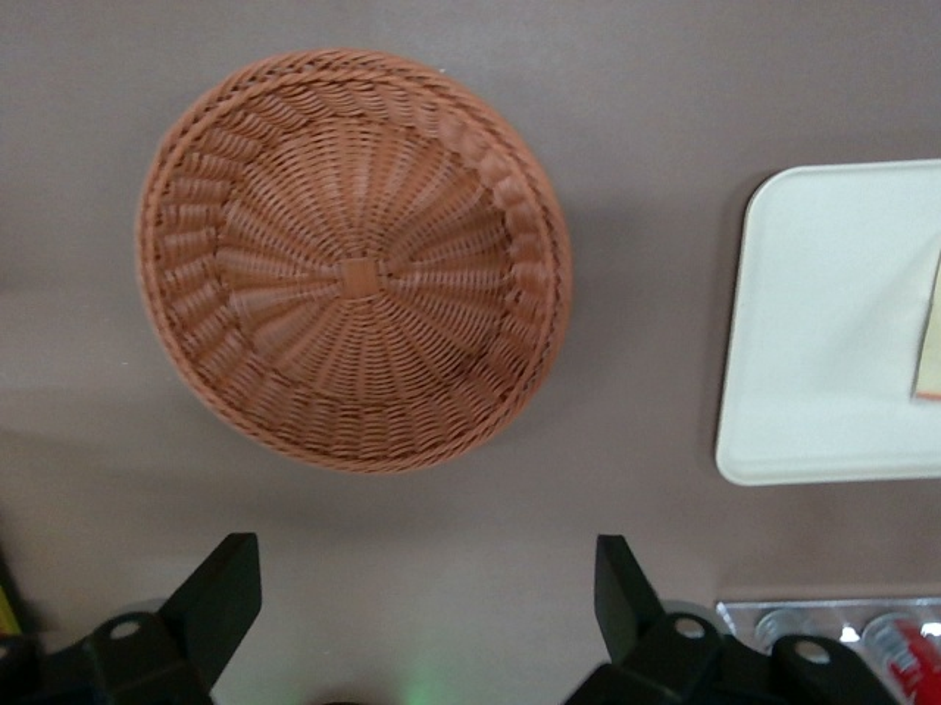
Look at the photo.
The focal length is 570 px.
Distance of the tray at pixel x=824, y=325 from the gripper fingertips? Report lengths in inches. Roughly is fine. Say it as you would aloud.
Sixteen inches.
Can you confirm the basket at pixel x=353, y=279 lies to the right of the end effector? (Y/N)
N.
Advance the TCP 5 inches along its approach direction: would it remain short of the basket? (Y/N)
Y.
